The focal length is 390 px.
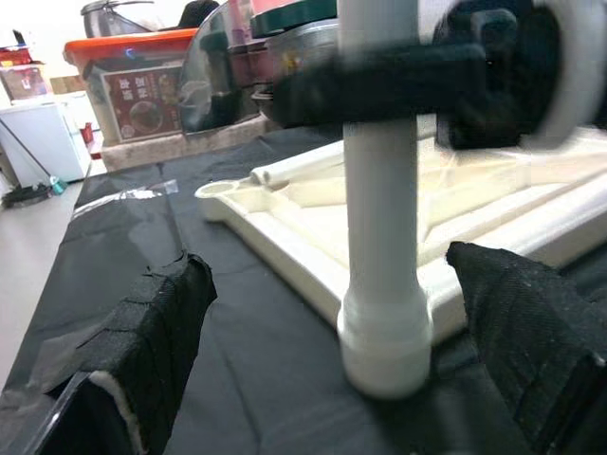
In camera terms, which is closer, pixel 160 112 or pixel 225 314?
pixel 225 314

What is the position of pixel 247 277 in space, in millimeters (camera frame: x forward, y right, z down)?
(364, -54, 47)

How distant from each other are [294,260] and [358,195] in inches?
6.77

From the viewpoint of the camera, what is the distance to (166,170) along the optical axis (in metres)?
0.769

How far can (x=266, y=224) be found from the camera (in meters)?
0.385

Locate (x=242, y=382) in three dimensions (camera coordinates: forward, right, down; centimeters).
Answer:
(25.0, -4.0, 10.1)

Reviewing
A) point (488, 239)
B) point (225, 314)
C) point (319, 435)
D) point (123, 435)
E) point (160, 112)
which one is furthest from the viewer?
point (160, 112)

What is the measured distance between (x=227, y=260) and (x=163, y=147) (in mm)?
830

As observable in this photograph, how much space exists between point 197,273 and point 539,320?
7.4 cm

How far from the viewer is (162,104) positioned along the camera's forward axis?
1113 mm

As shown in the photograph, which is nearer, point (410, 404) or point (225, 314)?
point (410, 404)

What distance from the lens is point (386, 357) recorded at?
203 millimetres

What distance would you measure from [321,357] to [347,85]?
198mm

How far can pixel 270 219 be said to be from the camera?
0.395 meters

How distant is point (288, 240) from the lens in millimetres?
345

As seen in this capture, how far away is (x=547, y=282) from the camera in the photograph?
75 mm

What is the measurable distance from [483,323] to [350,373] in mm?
157

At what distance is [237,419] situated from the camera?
0.738 feet

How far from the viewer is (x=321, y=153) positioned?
52.5cm

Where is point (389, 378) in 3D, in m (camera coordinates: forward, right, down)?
(0.210, 0.046, 0.083)

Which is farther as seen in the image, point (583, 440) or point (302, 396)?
point (302, 396)

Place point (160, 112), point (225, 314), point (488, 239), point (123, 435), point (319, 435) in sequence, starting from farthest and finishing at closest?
1. point (160, 112)
2. point (225, 314)
3. point (488, 239)
4. point (319, 435)
5. point (123, 435)

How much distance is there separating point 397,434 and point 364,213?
0.125 m
